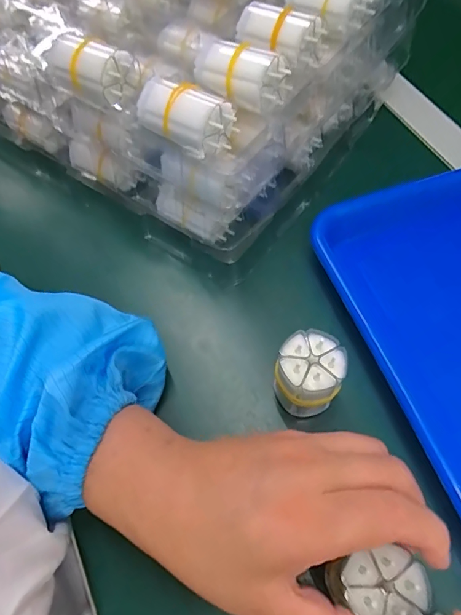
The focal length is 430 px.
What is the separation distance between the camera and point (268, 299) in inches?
13.43

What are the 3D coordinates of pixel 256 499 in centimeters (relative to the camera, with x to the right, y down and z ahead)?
(1.1, 8.4, 18.8)

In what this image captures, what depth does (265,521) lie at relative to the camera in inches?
7.15

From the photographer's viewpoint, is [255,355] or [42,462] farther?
[255,355]

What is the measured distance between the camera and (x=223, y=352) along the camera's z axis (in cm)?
31.9

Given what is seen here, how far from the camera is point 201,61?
30.0 cm

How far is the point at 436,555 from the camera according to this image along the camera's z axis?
18.6cm

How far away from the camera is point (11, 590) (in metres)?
0.170

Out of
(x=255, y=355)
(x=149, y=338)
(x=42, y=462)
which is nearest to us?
(x=42, y=462)

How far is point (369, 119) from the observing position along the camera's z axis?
1.375 ft

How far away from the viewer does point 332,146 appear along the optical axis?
0.391m

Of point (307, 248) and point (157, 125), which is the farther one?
point (307, 248)

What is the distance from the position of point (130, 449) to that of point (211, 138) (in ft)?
0.628

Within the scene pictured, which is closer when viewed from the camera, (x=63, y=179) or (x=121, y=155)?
(x=121, y=155)

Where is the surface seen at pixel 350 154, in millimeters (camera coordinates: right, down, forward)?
(114, -145, 408)

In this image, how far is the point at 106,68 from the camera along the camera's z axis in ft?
0.970

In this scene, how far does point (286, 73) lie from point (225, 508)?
0.886 feet

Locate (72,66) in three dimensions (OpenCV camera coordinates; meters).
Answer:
(-0.112, -0.171, 0.305)

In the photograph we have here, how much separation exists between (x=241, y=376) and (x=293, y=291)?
3.35 inches

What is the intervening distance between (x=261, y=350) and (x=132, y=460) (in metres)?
0.133

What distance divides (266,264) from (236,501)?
0.672ft

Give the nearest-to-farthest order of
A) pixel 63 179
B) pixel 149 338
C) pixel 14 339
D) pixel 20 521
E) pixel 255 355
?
pixel 20 521 < pixel 14 339 < pixel 149 338 < pixel 255 355 < pixel 63 179

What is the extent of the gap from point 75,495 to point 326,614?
0.133 m
